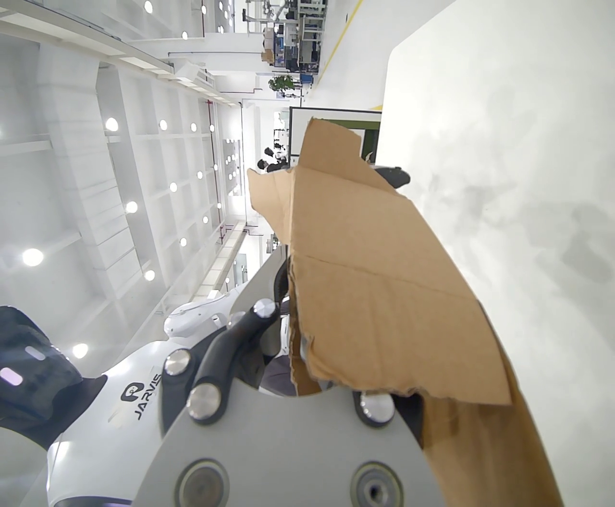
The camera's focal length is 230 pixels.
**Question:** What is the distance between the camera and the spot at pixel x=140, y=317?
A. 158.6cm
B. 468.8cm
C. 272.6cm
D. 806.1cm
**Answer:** B

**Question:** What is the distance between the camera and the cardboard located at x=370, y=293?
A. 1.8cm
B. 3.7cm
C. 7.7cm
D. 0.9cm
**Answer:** C

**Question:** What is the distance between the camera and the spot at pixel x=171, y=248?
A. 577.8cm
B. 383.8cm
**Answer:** A

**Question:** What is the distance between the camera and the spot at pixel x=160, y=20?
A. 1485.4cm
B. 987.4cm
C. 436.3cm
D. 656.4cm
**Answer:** C

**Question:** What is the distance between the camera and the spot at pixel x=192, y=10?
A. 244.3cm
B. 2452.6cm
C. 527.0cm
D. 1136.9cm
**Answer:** C

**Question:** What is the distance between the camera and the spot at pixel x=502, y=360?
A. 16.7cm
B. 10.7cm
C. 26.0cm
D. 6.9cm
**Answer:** D

